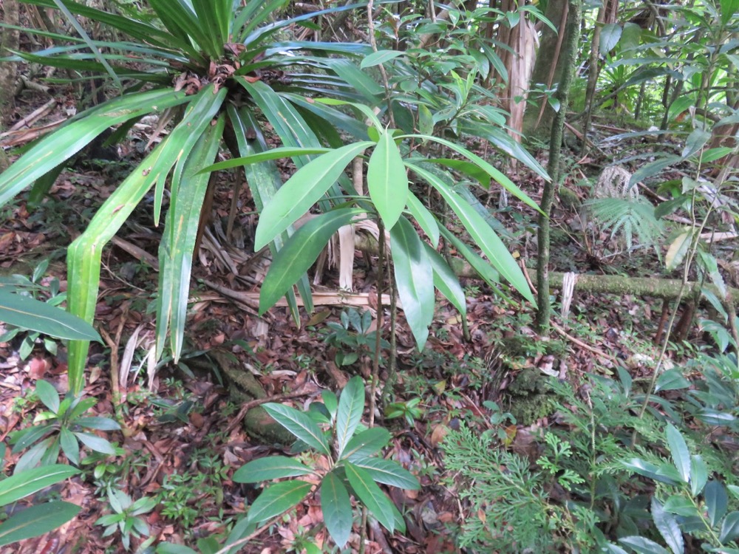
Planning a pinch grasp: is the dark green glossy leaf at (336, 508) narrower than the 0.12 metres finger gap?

Yep.

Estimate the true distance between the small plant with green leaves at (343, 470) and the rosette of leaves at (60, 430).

roughly 0.77 metres

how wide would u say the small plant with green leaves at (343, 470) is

Just about 0.35 metres.

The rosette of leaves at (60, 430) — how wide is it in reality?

Close to 0.25 metres.

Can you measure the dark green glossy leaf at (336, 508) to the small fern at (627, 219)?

That's roughly 1.43 metres.

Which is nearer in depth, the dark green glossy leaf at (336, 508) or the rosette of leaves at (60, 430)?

Pretty sure it's the dark green glossy leaf.

